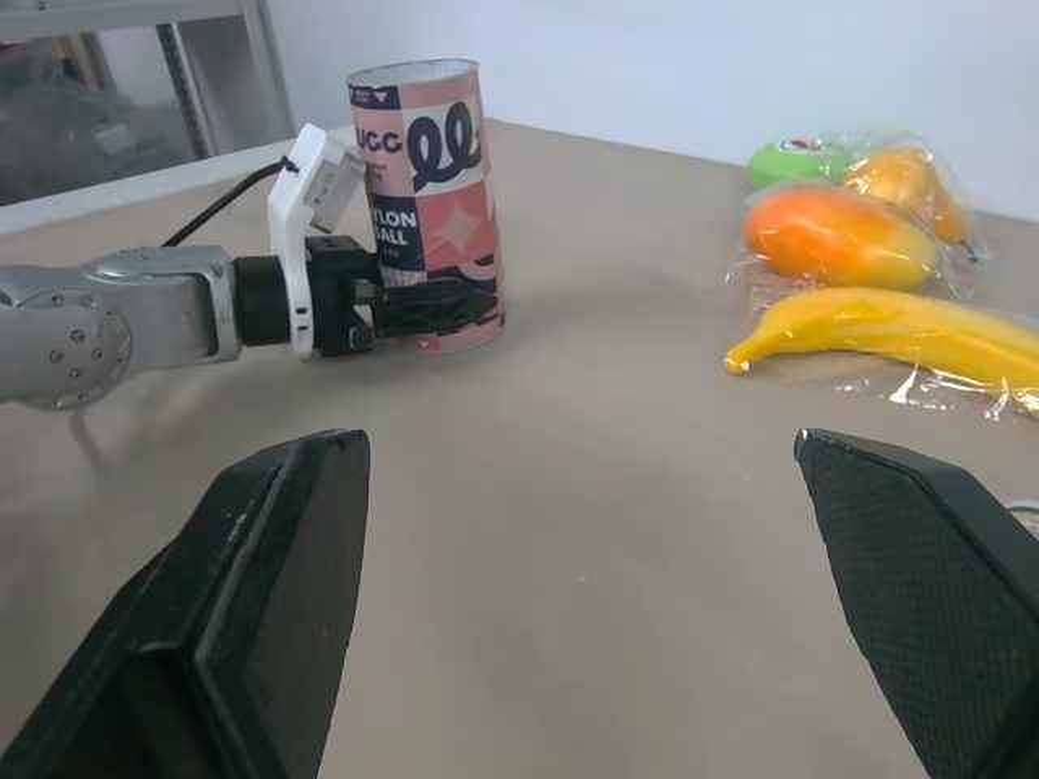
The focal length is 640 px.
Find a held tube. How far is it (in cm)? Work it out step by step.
Pixel: (426, 203)
Opposite edges: (370, 211), (491, 197)
Size in the image = √((491 − 370)² + (211 − 197)²) = 122 px
True size ≈ 6.7 cm
Distance = focal length × true size / size in the image = 640 × 6.7 / 122 = 35.1 cm
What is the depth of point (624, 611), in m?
0.215
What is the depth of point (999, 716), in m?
0.060
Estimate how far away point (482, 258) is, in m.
0.364
